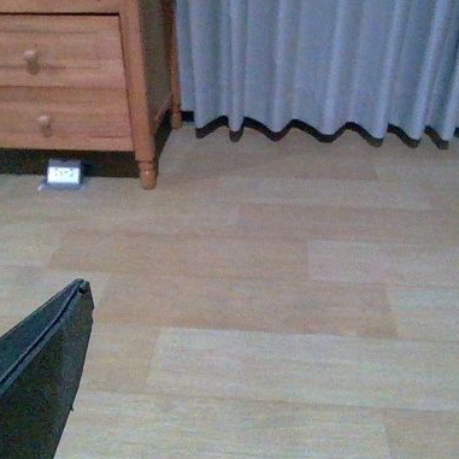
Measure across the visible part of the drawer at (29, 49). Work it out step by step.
True size ≈ 13.9 cm
Edge pixels: (29, 16), (29, 86)
Size in pixels = 86 − 16 = 70 px
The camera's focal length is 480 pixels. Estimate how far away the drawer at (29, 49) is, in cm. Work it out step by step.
Depth = focal length × true size ÷ size in pixels = 480 × 13.9 ÷ 70 = 95.3 cm
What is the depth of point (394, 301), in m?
0.854
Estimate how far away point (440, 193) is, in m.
1.164
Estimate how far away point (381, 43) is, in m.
1.241
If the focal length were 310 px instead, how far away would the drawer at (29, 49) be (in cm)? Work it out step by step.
Depth = focal length × true size ÷ size in pixels = 310 × 13.9 ÷ 70 = 61.6 cm
